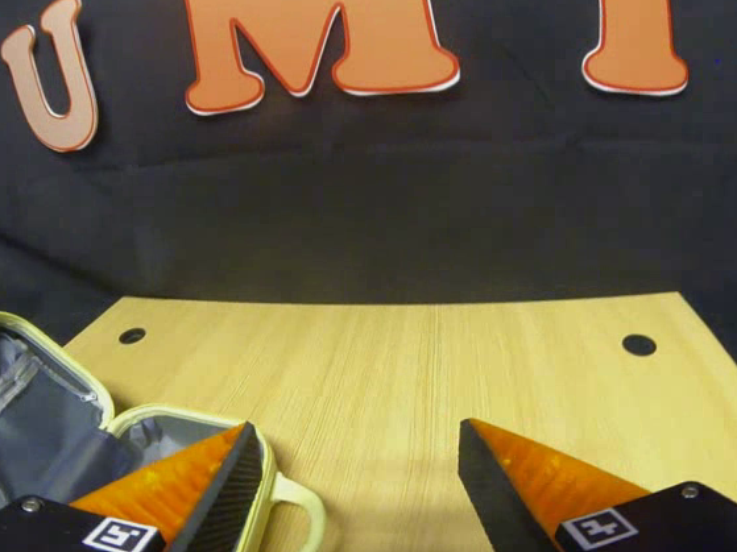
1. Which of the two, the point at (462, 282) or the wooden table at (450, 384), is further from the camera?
point at (462, 282)
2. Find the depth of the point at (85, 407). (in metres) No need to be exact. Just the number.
0.43
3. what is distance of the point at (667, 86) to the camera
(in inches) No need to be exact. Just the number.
15
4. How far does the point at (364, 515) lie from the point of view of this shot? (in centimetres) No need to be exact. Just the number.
37
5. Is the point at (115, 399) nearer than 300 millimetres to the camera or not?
no
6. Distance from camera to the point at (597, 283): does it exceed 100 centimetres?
no
